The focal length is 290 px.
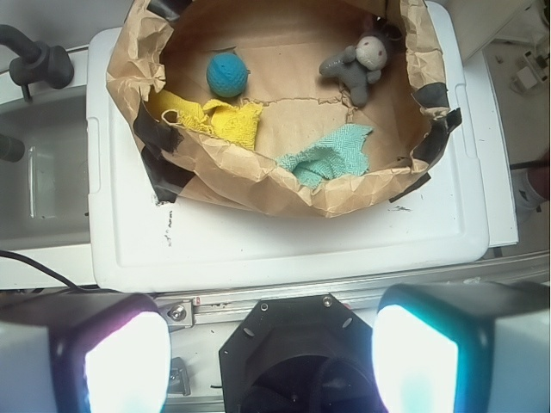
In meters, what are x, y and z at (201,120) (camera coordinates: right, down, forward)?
(-0.060, -0.089, 0.278)

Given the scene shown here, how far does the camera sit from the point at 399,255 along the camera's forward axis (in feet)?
0.95

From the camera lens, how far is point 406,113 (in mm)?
285

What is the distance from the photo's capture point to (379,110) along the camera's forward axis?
0.29 metres

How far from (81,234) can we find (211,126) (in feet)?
0.61

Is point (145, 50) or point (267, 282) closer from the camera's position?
point (145, 50)

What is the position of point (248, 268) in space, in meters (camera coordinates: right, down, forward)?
(-0.014, 0.059, 0.292)

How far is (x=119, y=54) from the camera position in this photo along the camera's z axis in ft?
0.68

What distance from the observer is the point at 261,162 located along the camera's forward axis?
18.3cm

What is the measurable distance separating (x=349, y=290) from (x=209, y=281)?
0.14m

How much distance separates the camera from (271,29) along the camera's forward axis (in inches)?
11.82

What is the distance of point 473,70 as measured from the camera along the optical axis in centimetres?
30.3

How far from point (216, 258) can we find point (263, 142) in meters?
0.13

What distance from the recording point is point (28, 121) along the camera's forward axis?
1.049 ft

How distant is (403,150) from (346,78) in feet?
0.30

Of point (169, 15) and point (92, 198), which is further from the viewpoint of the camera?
point (92, 198)

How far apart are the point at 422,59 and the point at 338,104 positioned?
0.11m

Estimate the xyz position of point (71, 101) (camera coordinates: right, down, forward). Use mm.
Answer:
(-224, -128, 318)

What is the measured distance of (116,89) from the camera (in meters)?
0.20

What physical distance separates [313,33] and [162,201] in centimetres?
24.5
